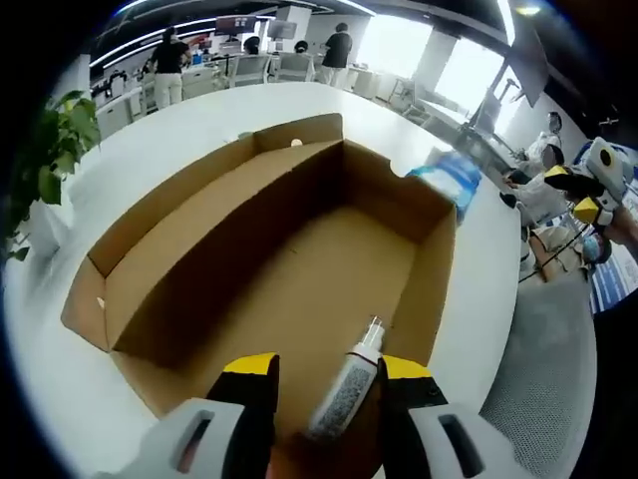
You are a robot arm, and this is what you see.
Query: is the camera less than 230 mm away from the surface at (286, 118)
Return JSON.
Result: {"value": false}
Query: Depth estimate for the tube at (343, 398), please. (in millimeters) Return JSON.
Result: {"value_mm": 130}
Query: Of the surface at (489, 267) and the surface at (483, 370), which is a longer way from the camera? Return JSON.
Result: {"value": "surface at (489, 267)"}
